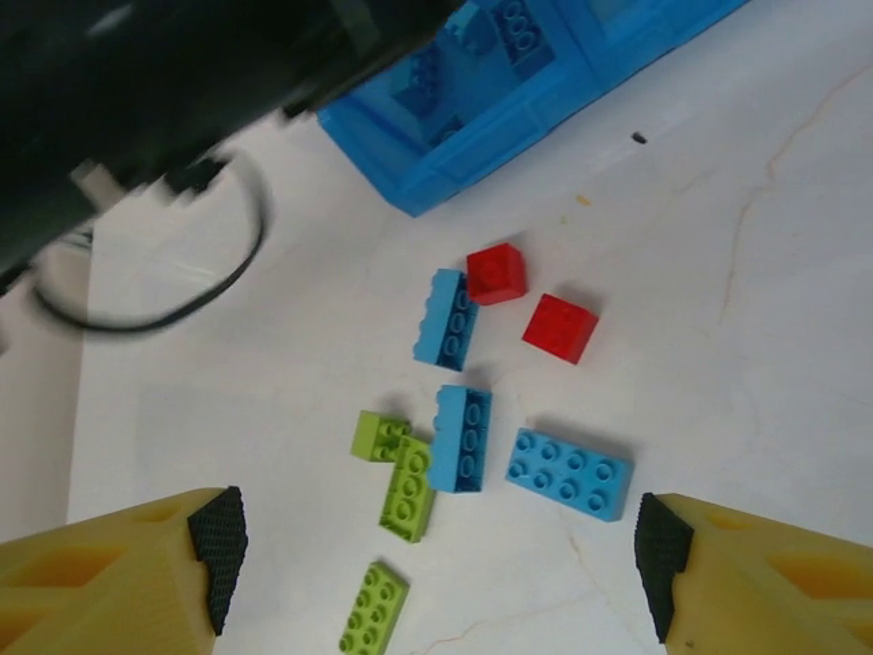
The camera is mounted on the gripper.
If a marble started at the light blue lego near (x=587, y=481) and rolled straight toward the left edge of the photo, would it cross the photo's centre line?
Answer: yes
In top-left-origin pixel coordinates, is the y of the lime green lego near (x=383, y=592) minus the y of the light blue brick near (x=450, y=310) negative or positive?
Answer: positive
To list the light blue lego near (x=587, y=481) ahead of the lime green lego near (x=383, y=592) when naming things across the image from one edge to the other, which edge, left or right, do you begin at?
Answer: right
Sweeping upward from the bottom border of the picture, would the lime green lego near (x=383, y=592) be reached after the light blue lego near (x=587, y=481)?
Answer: no
